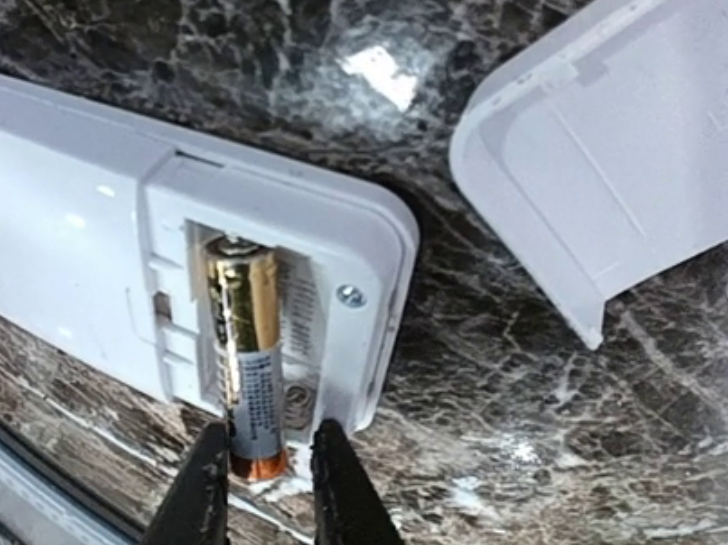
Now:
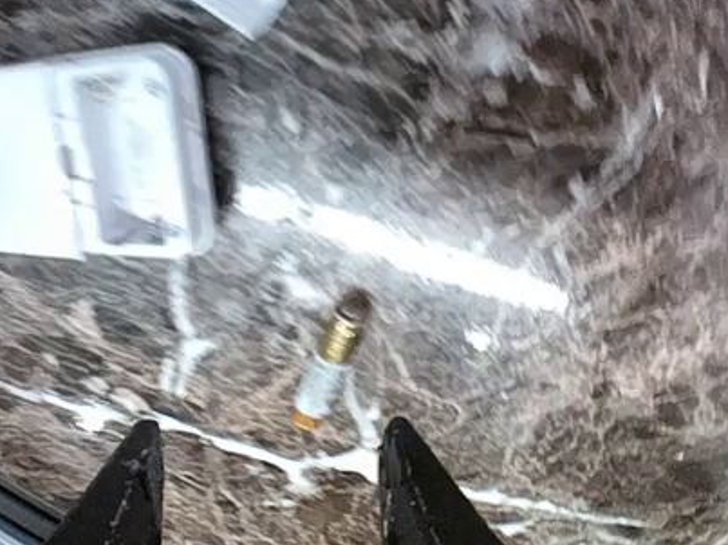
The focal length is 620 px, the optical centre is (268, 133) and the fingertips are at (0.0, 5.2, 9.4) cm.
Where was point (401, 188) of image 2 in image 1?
[649, 476]
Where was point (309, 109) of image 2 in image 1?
[597, 389]
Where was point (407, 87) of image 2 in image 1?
out of view
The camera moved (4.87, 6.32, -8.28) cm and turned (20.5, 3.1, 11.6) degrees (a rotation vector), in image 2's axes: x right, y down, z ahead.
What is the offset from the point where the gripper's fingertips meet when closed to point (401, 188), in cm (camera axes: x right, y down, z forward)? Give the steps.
Match in image 1: (649, 476)
Lens distortion: too large to triangulate
Depth by eye: about 15.0 cm
Right of the camera = (x - centre x) * depth / focal length = (401 - 268) * 15.0 / 620 = 3.2 cm
Down from the camera = (y - centre y) * depth / focal length = (188 - 133) * 15.0 / 620 = 1.3 cm
Offset = (right, down, depth) - fingertips = (3.2, 1.3, 15.0) - (0.0, 5.2, 9.4) = (3.2, -3.9, 5.6) cm
If I closed now, would that point be between the fingertips? no
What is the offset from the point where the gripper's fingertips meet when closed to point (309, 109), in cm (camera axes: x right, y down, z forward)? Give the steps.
Match in image 1: (597, 389)
Lens distortion: significant, but it mostly cancels in the depth
Corrected for the turn = (597, 389) rotated by (-20.5, -3.1, -11.6) degrees = (701, 599)
Parallax in y = 599 - 109 = 490 px
Pixels from centre = 599 - 133 = 466 px
Depth = (focal length * move down - pixels from centre * move ahead) / parallax = (620 * 6.32 - 466 * (-8.28)) / 490 = (3918.4 - (-3858.48)) / 490 = 7776.88 / 490 = 15.9 cm
Right of the camera = (x - centre x) * depth / focal length = (309 - 268) * 15.9 / 620 = 1.1 cm
Down from the camera = (y - centre y) * depth / focal length = (109 - 133) * 15.9 / 620 = -0.6 cm
Offset = (right, down, depth) - fingertips = (1.1, -0.6, 15.9) - (0.0, 5.2, 9.4) = (1.1, -5.8, 6.5) cm
If I closed now, would that point be between the fingertips? no
